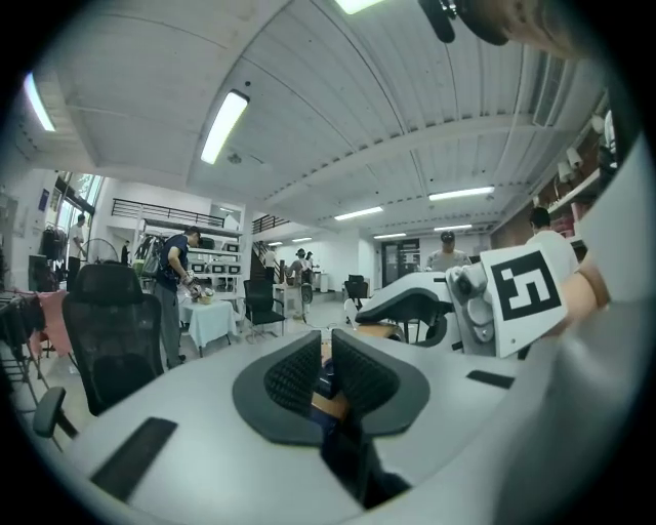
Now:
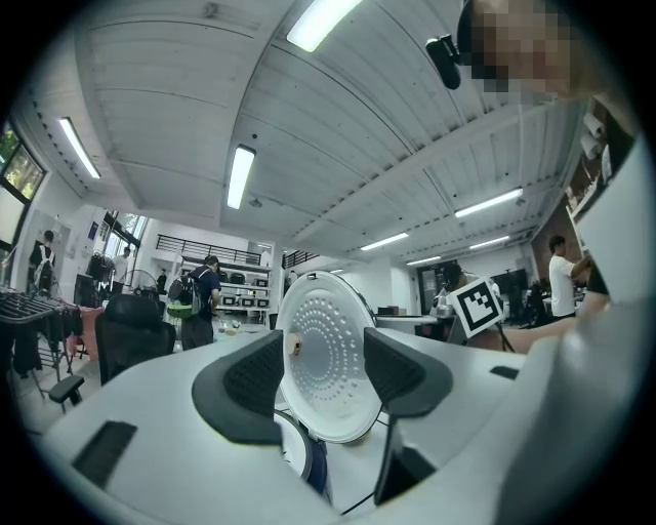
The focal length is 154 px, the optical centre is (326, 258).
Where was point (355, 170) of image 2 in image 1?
[345, 138]
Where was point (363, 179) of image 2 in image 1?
[351, 148]
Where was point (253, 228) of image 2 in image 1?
[224, 188]
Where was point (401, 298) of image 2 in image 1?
[365, 269]
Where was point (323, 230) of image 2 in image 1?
[298, 195]
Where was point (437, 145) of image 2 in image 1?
[429, 131]
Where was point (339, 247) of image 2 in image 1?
[311, 215]
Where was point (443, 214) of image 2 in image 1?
[416, 195]
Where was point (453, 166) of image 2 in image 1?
[437, 154]
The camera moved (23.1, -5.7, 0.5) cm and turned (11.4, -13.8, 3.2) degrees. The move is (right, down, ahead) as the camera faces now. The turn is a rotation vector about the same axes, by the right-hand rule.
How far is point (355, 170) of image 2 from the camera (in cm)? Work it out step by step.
Same point in image 1: (345, 138)
Lens distortion: too large to triangulate
Depth by eye ~ 192.3 cm
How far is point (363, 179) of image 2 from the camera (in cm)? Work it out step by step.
Same point in image 1: (351, 148)
Lens distortion: too large to triangulate
Depth by eye ~ 209.0 cm
